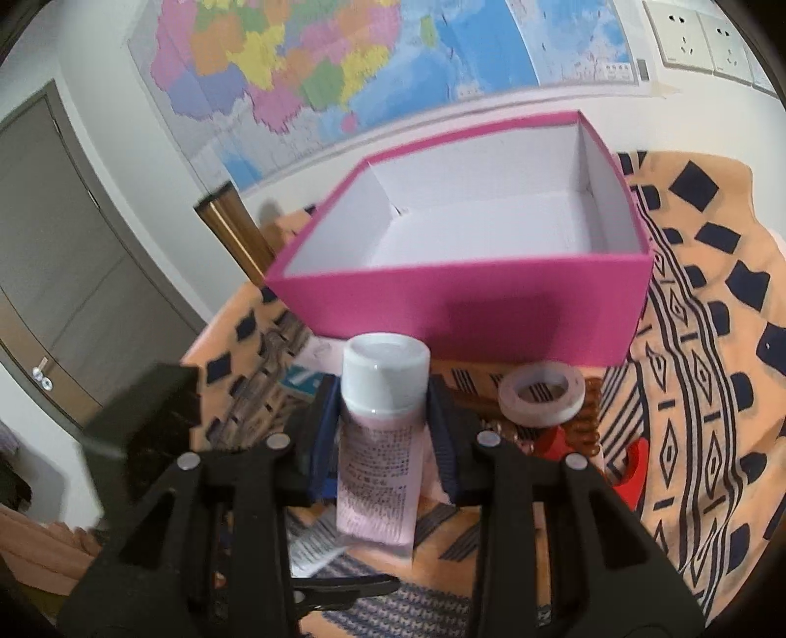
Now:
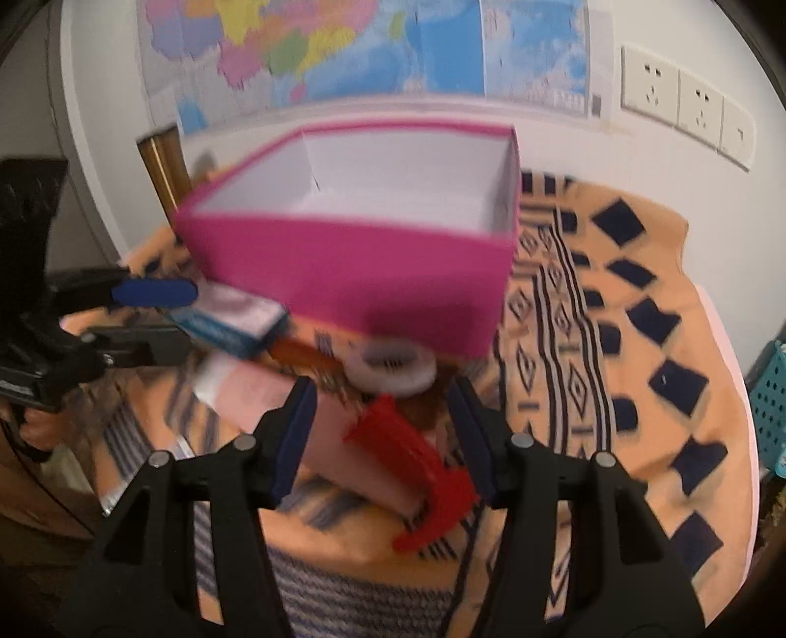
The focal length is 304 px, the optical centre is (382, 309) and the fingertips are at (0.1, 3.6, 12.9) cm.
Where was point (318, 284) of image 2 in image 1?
[436, 322]
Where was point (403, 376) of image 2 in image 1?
[559, 402]
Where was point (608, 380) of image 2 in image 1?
[725, 359]
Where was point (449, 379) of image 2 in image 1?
[598, 395]
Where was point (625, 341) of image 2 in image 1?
[732, 315]
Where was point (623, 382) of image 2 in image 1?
[737, 359]
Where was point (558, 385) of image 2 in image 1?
[686, 376]
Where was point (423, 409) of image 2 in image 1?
[581, 432]
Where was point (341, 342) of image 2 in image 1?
[481, 377]
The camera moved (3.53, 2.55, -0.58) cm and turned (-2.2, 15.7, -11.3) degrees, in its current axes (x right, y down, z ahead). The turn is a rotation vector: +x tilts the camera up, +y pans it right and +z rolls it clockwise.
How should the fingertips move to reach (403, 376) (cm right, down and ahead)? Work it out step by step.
Match in image 1: (559, 402)
Lens distortion: too large to triangulate
Depth by eye ≈ 18.7 cm
Right of the camera = (x - centre x) * depth / focal length = (403 - 382) * 18.7 / 304 = 1.3 cm
Down from the camera = (y - centre y) * depth / focal length = (376 - 309) * 18.7 / 304 = 4.1 cm
Offset = (right, down, depth) - fingertips = (1.3, 4.1, 18.7) - (0.1, 3.6, 12.9) = (1.2, 0.5, 5.8) cm
Would the fingertips close on that exact spot? no
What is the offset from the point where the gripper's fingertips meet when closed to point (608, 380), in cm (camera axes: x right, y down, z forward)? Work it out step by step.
Match in image 1: (725, 359)
Lens distortion: too large to triangulate
Depth by eye ≈ 18.6 cm
Right of the camera ≈ 17.9 cm
Down from the camera ≈ 5.6 cm
Offset = (right, down, depth) - fingertips = (17.9, 5.6, 18.6) - (0.1, 3.6, 12.9) = (17.8, 2.0, 5.7) cm
Would the fingertips close on that exact spot? no
